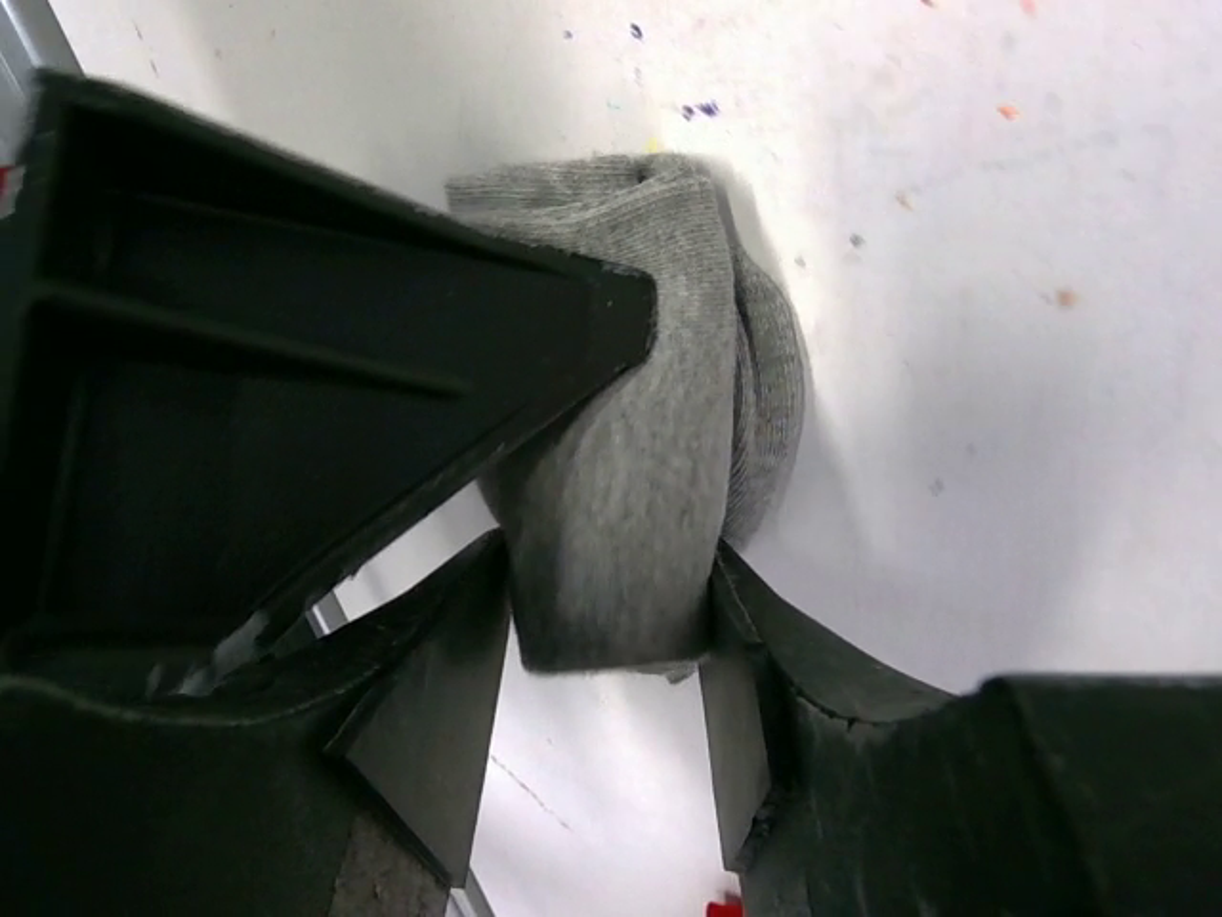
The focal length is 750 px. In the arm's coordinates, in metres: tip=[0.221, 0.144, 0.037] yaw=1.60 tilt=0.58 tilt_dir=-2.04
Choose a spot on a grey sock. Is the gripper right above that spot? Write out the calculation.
Grey sock: pixel (608, 507)
Going straight down, the gripper lands at: (599, 547)
Offset right in the image ≈ 0.011 m
Offset up in the image ≈ 0.023 m
Image right, in the arm's axes = (cos(yaw), sin(yaw)) = (cos(1.60), sin(1.60)) = (-0.029, 1.000)
Image up, in the arm's axes = (-sin(yaw), cos(yaw)) = (-1.000, -0.029)
Move = offset right · image right + offset up · image up = 0.011 · (-0.029, 1.000) + 0.023 · (-1.000, -0.029) = (-0.023, 0.010) m
Target = tip + move = (0.221, 0.144) + (-0.023, 0.010) = (0.198, 0.154) m
Length of the move = √((-0.023)² + 0.010²) = 0.025 m
Lined up (within 0.02 m)? 0.025 ≥ 0.02, so no
